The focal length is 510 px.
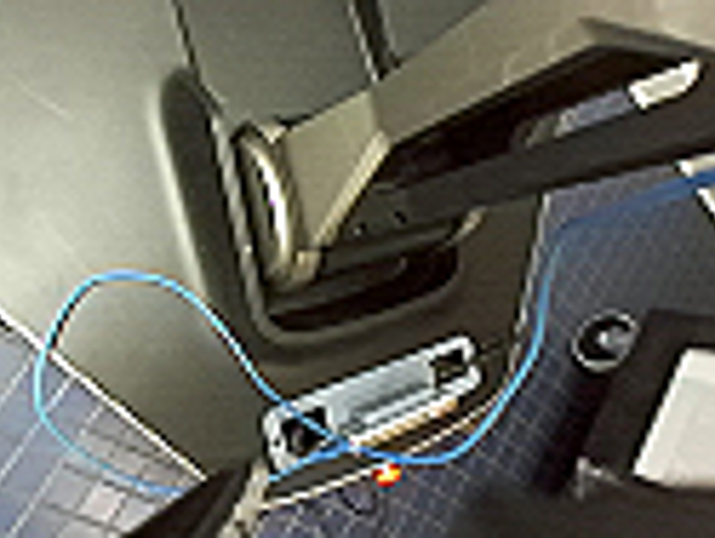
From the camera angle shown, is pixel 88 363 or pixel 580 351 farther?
pixel 580 351

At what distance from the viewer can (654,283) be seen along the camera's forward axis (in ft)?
4.34

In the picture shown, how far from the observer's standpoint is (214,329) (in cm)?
38.8

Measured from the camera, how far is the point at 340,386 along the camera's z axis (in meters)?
0.44

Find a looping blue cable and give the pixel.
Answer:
[122,277]

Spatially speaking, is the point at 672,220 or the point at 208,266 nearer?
the point at 208,266

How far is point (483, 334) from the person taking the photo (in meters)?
0.53

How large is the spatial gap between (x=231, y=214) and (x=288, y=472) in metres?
0.21

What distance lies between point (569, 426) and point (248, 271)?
3.349ft

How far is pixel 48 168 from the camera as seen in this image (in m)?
0.34

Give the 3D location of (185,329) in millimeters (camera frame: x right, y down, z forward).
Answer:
(-130, 45, 377)

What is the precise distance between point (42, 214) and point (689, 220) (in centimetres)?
149.5

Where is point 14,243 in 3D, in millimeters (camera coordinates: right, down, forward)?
(-229, -17, 325)

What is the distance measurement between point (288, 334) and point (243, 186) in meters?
0.12

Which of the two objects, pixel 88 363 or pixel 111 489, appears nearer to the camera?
pixel 88 363

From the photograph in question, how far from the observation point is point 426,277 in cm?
49.7

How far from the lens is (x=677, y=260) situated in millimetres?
1367

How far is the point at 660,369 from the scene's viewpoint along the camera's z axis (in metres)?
0.95
